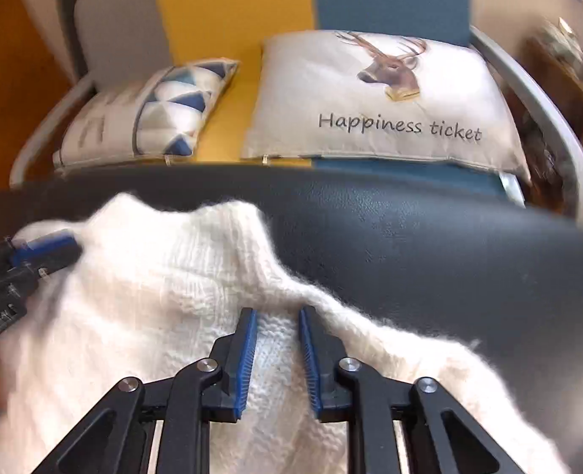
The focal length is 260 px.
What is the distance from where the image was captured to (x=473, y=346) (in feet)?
0.36

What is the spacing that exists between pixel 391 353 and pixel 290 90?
16.32 inches

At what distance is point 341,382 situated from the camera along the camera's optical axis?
0.07 metres

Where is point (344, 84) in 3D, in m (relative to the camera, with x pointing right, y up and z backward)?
(0.087, 0.245, -0.364)

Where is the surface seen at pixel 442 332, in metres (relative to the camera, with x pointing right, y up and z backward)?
(0.083, -0.051, -0.119)

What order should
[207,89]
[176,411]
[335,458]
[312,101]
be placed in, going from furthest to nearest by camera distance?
[207,89] > [312,101] > [335,458] > [176,411]

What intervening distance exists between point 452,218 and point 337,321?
0.11 meters

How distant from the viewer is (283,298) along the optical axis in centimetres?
12.0

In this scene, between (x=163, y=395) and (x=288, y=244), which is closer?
(x=163, y=395)

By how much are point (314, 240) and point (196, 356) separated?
3.63 inches

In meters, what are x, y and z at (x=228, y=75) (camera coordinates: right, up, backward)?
(-0.149, 0.397, -0.541)

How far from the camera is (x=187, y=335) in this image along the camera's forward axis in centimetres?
11.9

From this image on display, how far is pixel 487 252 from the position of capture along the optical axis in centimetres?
13.5

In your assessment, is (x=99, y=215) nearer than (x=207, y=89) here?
Yes

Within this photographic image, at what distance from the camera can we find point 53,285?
137 millimetres

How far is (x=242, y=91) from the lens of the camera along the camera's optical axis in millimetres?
571

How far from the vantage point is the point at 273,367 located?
10.8 cm

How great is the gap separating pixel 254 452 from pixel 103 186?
0.835 feet

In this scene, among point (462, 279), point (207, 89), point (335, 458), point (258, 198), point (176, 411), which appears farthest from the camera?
point (207, 89)

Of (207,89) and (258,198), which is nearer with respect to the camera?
(258,198)

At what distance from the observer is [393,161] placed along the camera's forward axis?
0.39m

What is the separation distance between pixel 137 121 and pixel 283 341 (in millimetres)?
517

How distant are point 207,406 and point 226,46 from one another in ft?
2.30
